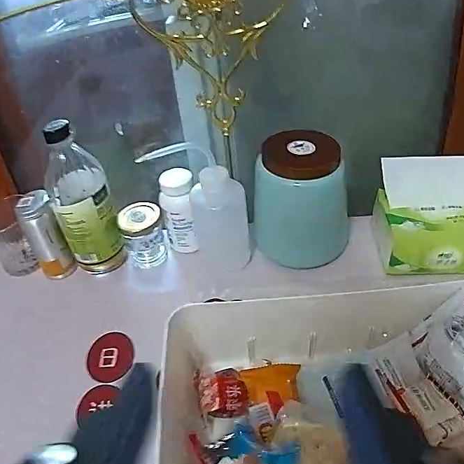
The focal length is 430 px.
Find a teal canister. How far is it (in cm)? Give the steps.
Pixel: (301, 222)
Opposite edges: (301, 129), (301, 268)
Size in pixels = 268 - 129 = 139 px
Real size ≈ 15.8 cm
Depth = focal length × real size / size in pixels = 430 × 15.8 / 139 = 48.9 cm
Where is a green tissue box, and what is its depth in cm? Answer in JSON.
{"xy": [441, 241], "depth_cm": 44.5}
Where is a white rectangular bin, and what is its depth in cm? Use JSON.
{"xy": [208, 336], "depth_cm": 39.2}
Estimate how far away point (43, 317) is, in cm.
48.5
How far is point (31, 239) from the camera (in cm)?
48.8
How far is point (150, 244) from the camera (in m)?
0.507
